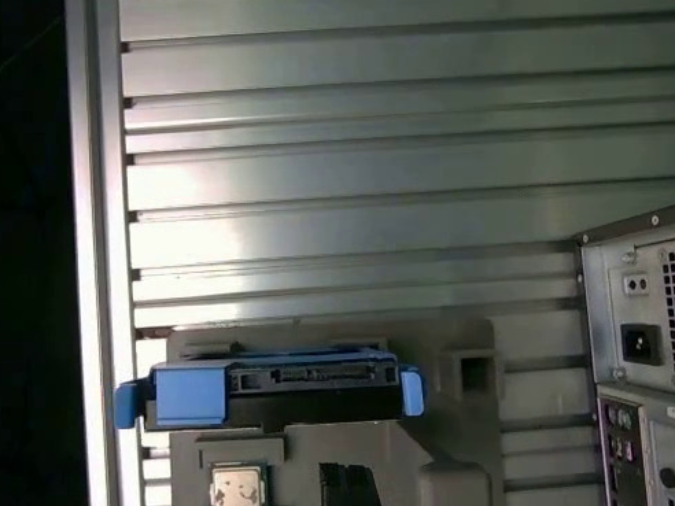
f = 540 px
Input: camera distance: the disk seen at <275, 388> less than the processor chip seen at <238, 492>? (yes/no)
Output: yes
Input: How far does the spot at pixel <8, 287> lie from the point of view of this shot in meters?
Output: 1.110
Input: Give me the depth of the spot at pixel <350, 102>. Report lengths in meters.
Output: 0.381
Input: Work out how far the spot at pixel <505, 70> is from the camera's viewpoint. Report lengths in meters.
Output: 0.391
Input: How far does the camera sit from the spot at pixel <490, 217> in meters?
Output: 0.379
